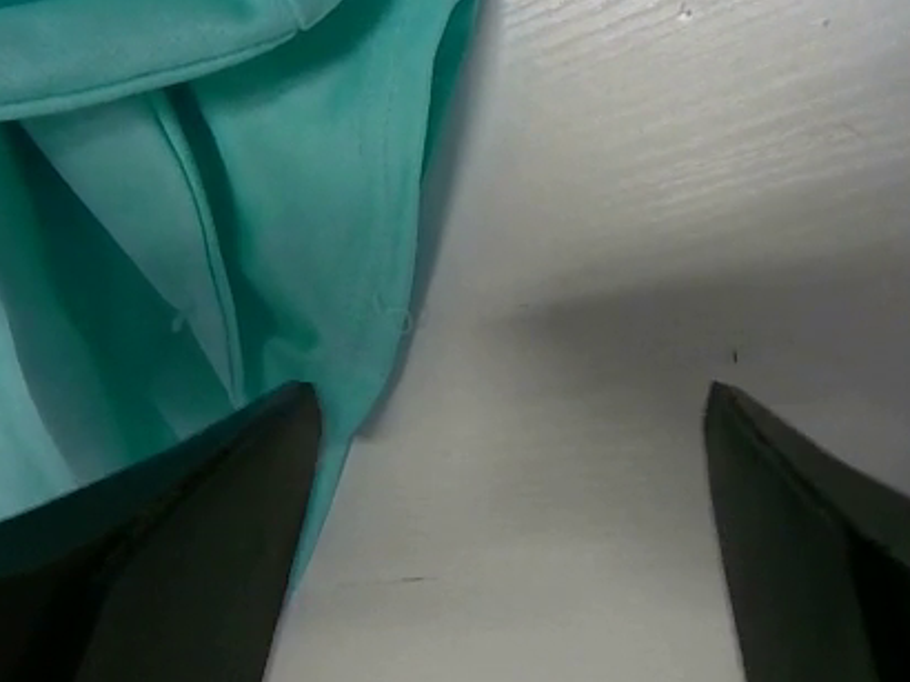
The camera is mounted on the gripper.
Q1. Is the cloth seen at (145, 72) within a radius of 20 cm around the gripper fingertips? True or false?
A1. True

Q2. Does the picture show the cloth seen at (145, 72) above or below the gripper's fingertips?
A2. Above

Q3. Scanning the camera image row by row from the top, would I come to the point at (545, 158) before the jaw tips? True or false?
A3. True

